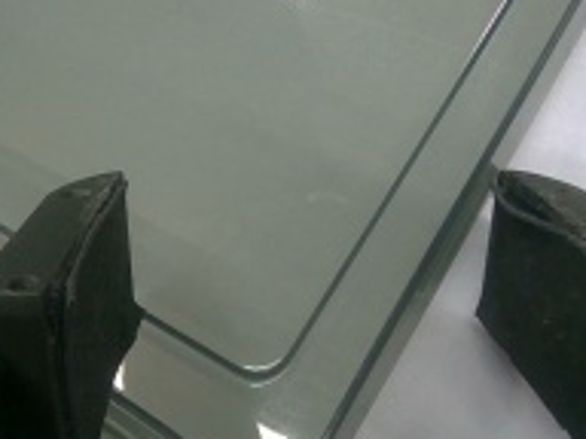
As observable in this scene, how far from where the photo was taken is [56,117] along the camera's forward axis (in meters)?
0.148

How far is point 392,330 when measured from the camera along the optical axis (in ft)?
0.366

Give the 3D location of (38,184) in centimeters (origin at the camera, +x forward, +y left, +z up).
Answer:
(13.4, 5.2, 0.7)

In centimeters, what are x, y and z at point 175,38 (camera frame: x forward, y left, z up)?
(14.9, 2.6, 4.1)

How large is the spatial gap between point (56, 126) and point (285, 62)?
2.10 inches

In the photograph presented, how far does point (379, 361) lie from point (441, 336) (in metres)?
0.011

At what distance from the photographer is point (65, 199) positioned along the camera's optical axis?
9.0cm

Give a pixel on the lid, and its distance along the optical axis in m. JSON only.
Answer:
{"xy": [196, 102], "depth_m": 0.141}

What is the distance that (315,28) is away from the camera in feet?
0.457

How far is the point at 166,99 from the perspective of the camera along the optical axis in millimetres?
143

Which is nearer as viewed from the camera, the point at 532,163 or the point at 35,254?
the point at 35,254

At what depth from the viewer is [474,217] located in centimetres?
11.7

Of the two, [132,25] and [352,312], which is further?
[132,25]

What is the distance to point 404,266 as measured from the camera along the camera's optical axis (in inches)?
4.53

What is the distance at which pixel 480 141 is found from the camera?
0.120 m

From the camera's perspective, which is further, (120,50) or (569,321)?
(120,50)

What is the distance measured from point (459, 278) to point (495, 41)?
0.046 meters

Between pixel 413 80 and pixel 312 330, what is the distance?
0.169ft
